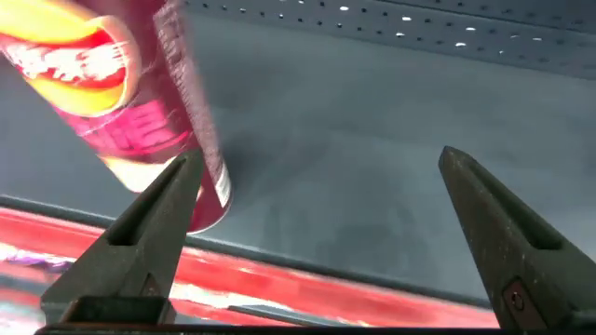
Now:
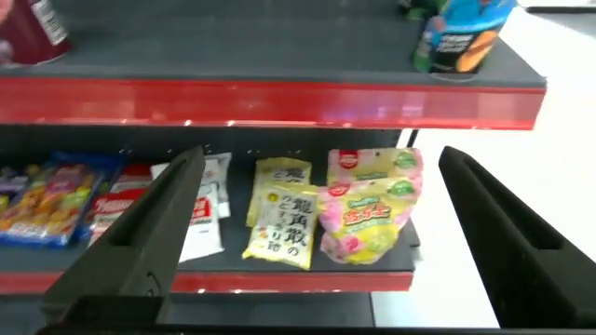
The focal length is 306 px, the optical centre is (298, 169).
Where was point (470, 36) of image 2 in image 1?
out of view
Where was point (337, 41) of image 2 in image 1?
hidden
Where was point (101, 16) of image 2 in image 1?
[249, 113]
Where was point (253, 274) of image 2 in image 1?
out of view
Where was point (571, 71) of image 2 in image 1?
out of view
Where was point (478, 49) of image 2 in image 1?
out of view
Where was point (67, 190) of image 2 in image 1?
hidden
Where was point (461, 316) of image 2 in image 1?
out of view
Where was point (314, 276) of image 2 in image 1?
out of view
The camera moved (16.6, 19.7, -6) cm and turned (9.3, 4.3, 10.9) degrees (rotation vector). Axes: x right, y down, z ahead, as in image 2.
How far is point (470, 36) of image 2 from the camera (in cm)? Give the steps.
Same point in image 1: out of view, so can't triangulate
Depth ≈ 24.9 cm
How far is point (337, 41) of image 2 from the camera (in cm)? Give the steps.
Same point in image 1: hidden, so can't triangulate
Depth ≈ 32.7 cm
